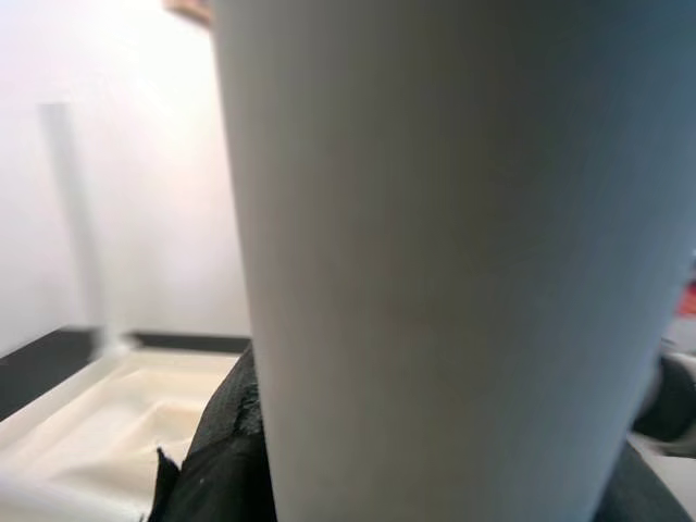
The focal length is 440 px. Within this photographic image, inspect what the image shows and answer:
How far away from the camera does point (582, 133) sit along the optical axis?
4.7 centimetres

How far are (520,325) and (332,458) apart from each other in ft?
0.112

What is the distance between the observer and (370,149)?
49 millimetres

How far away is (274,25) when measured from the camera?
0.163ft

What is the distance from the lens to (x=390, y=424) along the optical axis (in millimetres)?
61

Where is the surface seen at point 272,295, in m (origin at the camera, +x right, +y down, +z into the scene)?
(-0.011, 0.005, 0.062)

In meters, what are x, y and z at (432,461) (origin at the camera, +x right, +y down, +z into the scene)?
(0.011, 0.028, 0.062)

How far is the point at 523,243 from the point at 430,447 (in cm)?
3.1

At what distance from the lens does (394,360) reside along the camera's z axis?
0.186 feet

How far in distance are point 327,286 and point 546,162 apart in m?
0.029

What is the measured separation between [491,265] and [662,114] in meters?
0.023

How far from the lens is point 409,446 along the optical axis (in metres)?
0.062

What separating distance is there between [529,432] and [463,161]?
38 millimetres

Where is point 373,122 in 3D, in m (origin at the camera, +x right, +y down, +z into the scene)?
(0.002, -0.015, 0.049)

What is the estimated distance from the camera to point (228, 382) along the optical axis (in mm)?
77

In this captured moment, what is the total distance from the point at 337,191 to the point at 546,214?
0.93 inches

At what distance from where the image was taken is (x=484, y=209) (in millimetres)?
49

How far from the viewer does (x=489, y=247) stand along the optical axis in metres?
0.050
